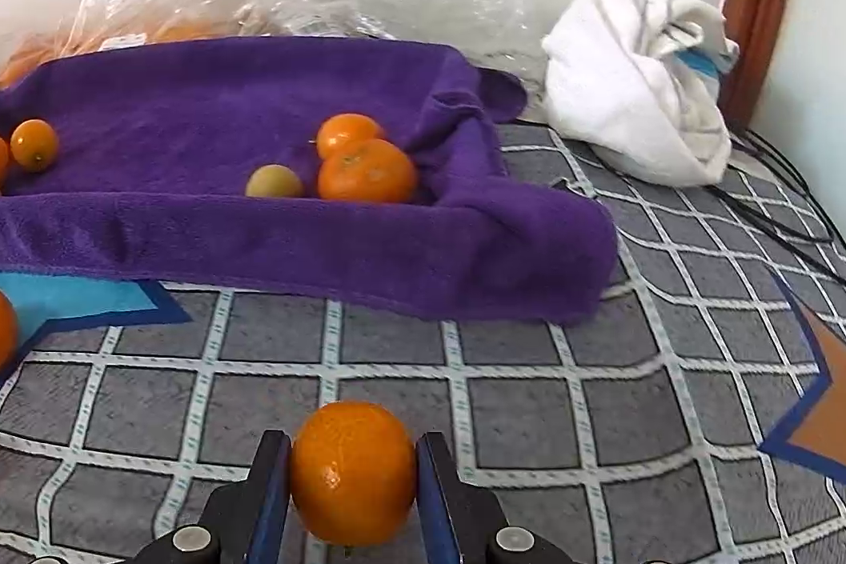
**Of left or right, which half of the picture lacks the yellow-green fruit located at column 270, row 182?**
Right

**To set a sponge in the same half of the image as the white cloth located at column 621, row 88, should the robot put it in the right or left half?**
Right

